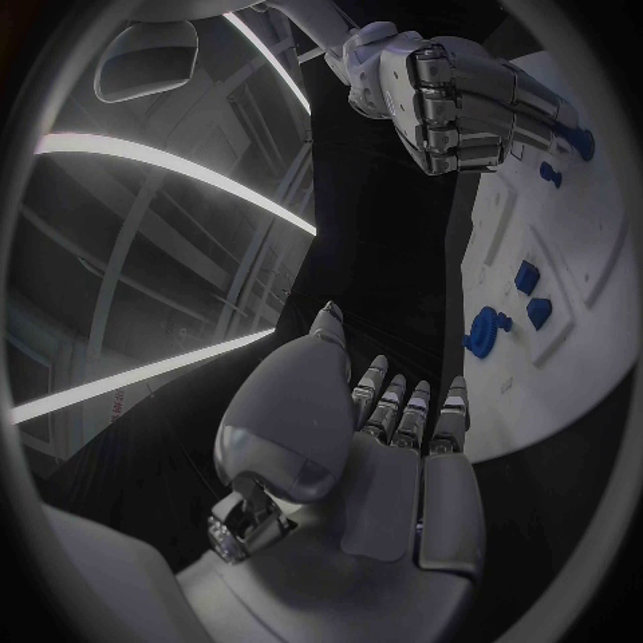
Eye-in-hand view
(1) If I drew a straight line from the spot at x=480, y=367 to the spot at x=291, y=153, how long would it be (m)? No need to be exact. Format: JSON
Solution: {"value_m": 3.2}
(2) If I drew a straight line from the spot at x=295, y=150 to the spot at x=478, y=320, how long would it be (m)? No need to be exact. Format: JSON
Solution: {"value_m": 3.1}
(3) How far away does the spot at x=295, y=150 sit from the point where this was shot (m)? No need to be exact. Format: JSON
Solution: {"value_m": 2.3}
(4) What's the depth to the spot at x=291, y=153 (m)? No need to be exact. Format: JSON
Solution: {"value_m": 2.4}
